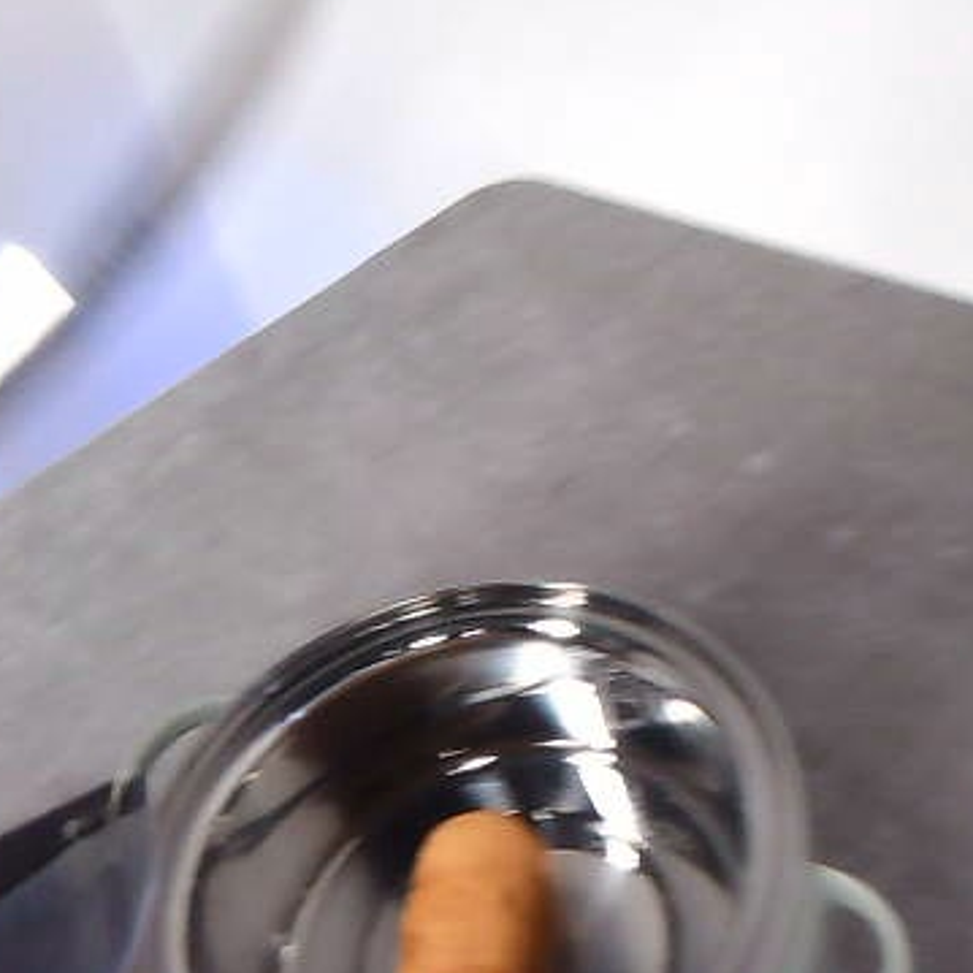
On which side of the shiny steel bowl at pixel (350, 817) do the gripper's jaws appear in the photo, left or right? Format: JSON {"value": "right"}
How should the shiny steel bowl at pixel (350, 817) be displaced, using the camera's left/right, up/down and forward/back directions, so that it sits where the potato at pixel (475, 933) is? Measure in centimeters. Positive means right and up and forward. Format: JSON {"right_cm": 6.2, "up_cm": -2.2, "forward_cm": -9.3}
